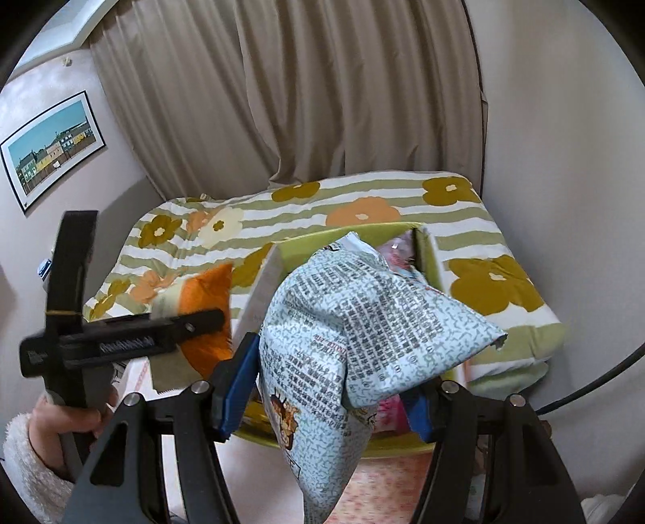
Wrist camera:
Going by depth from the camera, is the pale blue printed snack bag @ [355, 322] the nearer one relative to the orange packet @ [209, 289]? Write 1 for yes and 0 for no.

1

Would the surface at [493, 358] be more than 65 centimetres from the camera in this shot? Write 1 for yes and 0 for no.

0

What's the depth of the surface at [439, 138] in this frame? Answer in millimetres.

I'd estimate 1051 millimetres.

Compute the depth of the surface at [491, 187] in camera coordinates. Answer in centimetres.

Maybe 96.9 centimetres.

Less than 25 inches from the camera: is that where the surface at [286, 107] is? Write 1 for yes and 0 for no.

0

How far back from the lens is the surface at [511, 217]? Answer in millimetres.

That's 816 millimetres.

